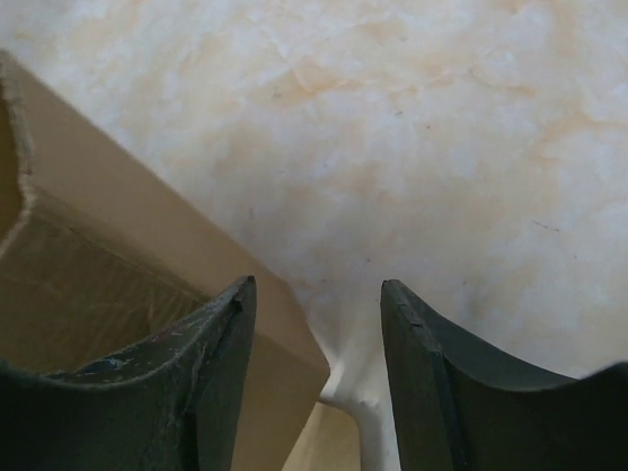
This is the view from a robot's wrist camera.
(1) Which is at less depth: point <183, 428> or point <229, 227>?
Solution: point <183, 428>
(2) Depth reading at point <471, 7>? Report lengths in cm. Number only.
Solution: 26
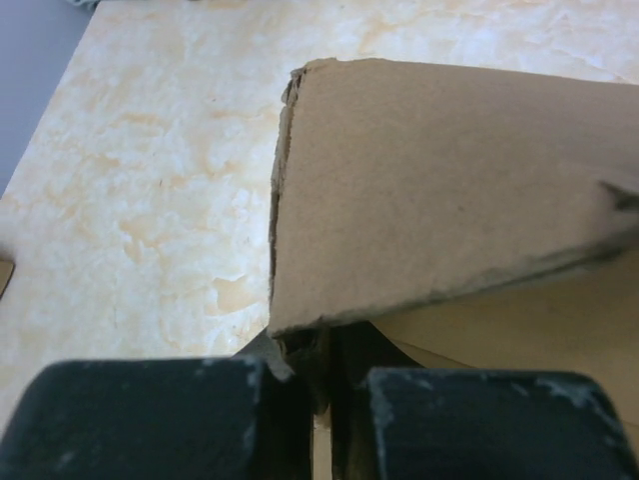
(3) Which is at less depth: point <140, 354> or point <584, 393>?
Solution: point <584, 393>
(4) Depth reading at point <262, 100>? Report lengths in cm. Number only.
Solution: 35
